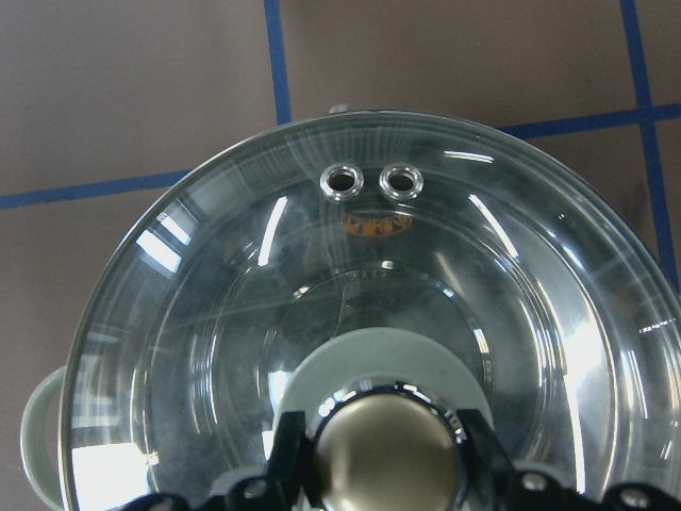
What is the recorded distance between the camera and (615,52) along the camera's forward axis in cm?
33.1

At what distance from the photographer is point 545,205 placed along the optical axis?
0.196m

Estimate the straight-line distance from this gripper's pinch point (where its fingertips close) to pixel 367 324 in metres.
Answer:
0.065

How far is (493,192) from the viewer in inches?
7.97

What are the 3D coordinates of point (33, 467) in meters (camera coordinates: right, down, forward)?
(-0.136, 0.094, 0.212)

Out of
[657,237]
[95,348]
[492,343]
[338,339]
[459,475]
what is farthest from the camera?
[657,237]

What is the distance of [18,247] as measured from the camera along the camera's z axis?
0.342 meters

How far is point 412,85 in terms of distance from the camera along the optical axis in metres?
0.336

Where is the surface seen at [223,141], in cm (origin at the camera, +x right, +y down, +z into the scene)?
(-8.5, -7.7, 34.0)

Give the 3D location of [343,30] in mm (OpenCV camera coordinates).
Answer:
(-3, -154, 340)

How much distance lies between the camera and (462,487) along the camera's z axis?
0.438 ft

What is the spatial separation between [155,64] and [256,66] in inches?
2.83

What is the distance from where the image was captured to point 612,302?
0.193 metres

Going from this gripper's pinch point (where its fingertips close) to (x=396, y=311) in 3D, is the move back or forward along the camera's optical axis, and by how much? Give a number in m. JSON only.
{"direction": "forward", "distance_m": 0.058}

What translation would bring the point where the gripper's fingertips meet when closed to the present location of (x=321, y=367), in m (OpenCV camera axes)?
(-0.019, -0.022, 0.003)

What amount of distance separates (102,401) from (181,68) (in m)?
0.242

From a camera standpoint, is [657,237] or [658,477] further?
[657,237]

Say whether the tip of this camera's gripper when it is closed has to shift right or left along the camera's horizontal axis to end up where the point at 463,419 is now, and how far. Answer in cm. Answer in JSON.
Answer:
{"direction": "right", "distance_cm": 2.4}

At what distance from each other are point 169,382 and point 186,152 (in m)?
0.186

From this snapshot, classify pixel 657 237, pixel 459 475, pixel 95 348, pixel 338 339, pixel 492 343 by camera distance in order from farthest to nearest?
pixel 657 237 > pixel 492 343 > pixel 95 348 > pixel 338 339 > pixel 459 475

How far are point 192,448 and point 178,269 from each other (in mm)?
75

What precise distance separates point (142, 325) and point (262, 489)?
4.49 inches

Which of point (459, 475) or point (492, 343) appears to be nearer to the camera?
point (459, 475)

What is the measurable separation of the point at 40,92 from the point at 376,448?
353 millimetres

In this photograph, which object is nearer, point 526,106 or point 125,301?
point 125,301

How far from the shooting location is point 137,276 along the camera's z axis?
0.648ft

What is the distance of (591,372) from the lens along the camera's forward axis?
200mm
